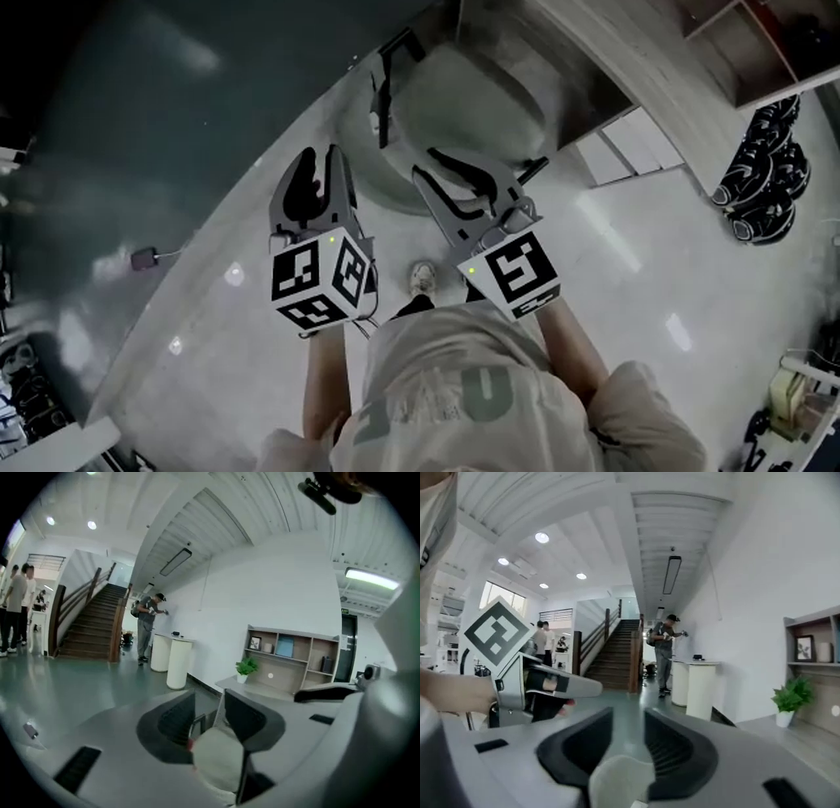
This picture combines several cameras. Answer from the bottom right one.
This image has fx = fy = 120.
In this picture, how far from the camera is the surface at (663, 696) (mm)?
Depth: 2286 millimeters.
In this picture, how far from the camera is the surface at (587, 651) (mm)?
Depth: 3283 millimeters.
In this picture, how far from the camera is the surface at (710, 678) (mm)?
Depth: 1114 millimeters.
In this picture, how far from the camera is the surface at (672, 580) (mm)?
Depth: 2232 millimeters.
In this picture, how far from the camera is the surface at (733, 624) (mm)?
Depth: 1177 millimeters.
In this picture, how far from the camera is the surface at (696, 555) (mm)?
Depth: 1869 millimeters.
